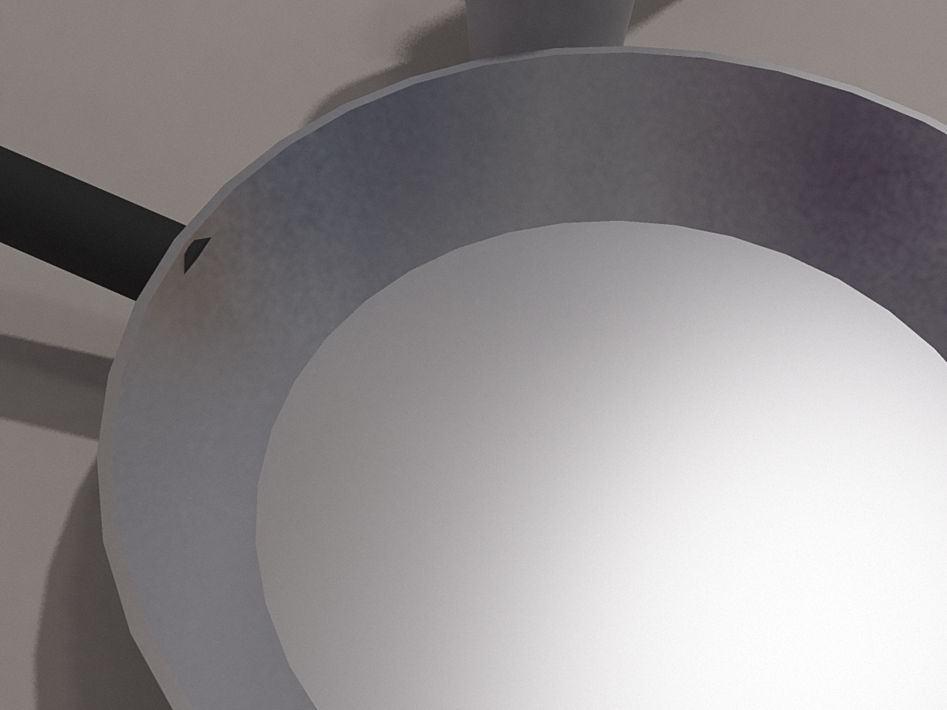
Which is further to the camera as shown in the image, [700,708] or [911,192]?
[911,192]

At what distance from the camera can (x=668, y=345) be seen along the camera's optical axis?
32.0cm

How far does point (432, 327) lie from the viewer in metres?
0.323

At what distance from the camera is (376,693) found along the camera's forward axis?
0.257 m

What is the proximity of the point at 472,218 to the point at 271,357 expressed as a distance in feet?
0.243

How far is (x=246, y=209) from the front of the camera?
299mm

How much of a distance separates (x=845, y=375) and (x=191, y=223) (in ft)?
0.558

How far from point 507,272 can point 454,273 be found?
1.4 centimetres

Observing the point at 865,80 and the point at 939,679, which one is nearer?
the point at 939,679

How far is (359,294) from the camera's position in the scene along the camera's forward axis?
32.7 cm

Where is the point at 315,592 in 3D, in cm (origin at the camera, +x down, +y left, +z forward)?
(5.3, 3.6, 27.2)

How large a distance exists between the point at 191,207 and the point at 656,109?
138 millimetres

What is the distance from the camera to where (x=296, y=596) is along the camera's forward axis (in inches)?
10.68

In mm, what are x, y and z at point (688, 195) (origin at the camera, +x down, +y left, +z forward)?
(-46, -61, 346)

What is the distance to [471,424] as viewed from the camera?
0.303 meters

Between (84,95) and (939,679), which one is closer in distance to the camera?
(939,679)

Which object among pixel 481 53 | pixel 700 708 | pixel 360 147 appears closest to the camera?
pixel 700 708

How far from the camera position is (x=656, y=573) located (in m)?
0.276

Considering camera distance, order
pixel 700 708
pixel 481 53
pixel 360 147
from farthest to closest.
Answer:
pixel 481 53
pixel 360 147
pixel 700 708

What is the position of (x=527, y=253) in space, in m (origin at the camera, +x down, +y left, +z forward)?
(-0.029, -0.015, 0.341)

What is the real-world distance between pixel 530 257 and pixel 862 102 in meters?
0.098

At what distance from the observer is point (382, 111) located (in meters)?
0.321

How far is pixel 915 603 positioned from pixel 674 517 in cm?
5.6
